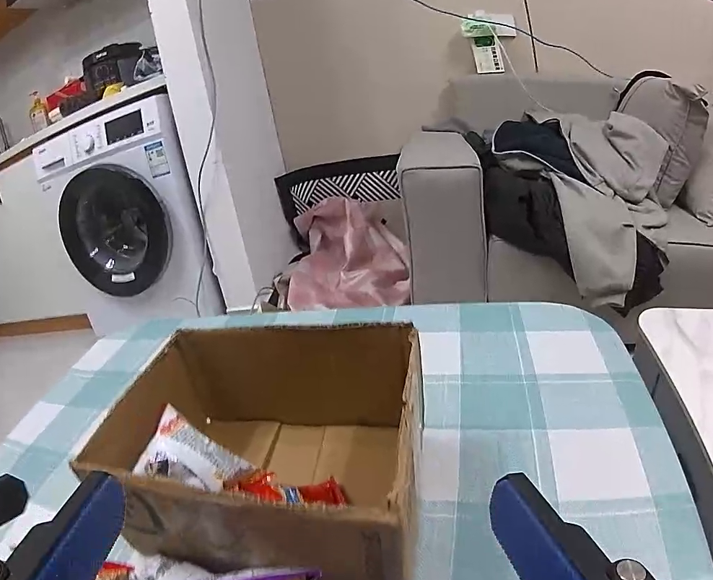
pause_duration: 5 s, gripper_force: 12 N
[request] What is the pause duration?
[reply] 5 s
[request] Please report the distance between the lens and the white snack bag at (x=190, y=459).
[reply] 0.8ft
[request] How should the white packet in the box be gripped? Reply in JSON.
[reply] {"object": "white packet", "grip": "gentle pinch", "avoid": "squeezing hard or tearing the wrapper"}
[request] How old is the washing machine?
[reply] Can't tell from the photo.
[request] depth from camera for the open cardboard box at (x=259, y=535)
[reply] 0.6ft
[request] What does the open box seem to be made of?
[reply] It seems to be made of brown cardboard.
